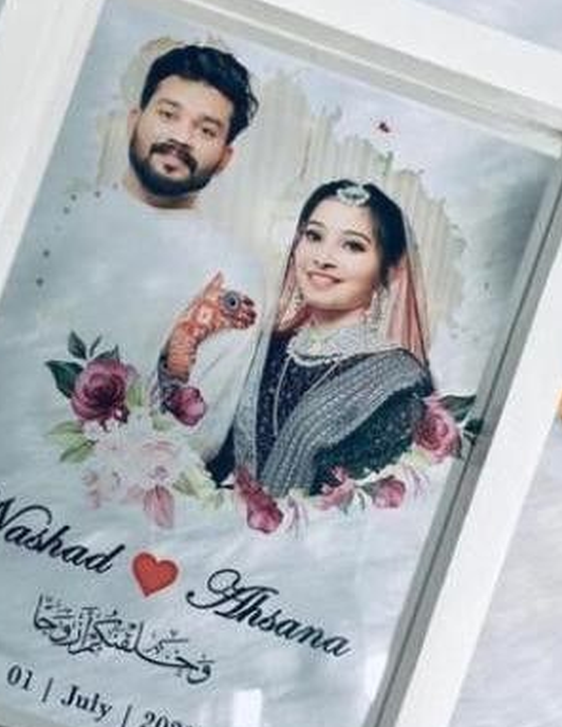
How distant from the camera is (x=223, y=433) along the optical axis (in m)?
0.57

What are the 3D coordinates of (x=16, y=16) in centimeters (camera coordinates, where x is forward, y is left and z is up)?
(54, 11, 14)

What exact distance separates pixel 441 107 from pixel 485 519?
0.59 feet

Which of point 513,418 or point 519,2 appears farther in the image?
point 519,2

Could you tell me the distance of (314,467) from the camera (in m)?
0.57

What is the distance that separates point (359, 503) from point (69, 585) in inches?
5.2

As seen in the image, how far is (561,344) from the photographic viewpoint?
1.82 feet

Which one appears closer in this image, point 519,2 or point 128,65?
point 128,65

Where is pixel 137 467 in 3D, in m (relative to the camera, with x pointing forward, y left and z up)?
(0.57, 0.06, -0.04)

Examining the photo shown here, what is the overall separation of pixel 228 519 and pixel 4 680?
119mm

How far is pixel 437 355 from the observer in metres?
0.58

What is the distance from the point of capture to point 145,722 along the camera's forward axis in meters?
0.57

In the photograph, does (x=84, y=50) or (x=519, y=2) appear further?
(x=519, y=2)

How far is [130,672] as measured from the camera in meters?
0.58

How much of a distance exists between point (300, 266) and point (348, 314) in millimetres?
29

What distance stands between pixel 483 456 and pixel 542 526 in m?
0.16

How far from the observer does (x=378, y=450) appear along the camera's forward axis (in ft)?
1.88

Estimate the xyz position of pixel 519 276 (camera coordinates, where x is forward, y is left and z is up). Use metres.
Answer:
(0.58, -0.10, 0.04)

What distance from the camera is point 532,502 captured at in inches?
27.7

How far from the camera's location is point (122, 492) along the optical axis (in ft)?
1.87

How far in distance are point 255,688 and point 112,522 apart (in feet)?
0.31
